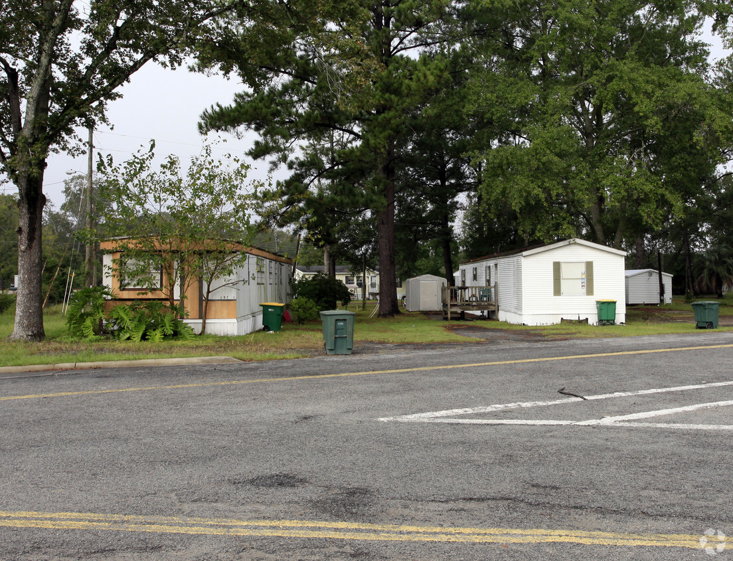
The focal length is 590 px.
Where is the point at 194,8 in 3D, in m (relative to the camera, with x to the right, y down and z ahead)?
(-4.81, -7.62, 16.52)

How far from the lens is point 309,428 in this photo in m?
6.26

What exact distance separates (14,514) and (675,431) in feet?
19.4

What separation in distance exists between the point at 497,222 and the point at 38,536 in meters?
35.0

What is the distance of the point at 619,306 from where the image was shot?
74.3 feet

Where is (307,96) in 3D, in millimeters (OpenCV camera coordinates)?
(-2489, -7690, 24672)

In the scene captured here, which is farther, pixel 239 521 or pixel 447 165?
pixel 447 165

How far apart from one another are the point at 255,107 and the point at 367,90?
21.8 feet

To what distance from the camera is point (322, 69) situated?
810 inches

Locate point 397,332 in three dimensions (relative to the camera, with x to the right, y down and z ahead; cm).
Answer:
(103, 171, 1956)

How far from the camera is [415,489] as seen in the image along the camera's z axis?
4391 millimetres

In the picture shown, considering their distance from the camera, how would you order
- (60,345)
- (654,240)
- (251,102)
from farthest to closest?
(654,240) → (251,102) → (60,345)

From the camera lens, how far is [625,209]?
29.1 m

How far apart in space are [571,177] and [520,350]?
1411cm

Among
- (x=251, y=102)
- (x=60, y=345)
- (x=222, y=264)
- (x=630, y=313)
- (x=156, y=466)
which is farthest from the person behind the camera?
(x=630, y=313)

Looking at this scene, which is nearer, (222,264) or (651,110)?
(222,264)

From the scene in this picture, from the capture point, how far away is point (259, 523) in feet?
12.5

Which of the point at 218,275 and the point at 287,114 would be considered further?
the point at 287,114

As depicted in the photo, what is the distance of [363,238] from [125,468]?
1338 inches

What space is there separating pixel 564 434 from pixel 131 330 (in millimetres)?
12465

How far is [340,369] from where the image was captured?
10.7 meters

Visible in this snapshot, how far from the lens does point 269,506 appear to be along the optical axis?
161 inches

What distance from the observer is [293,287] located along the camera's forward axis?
2894 centimetres
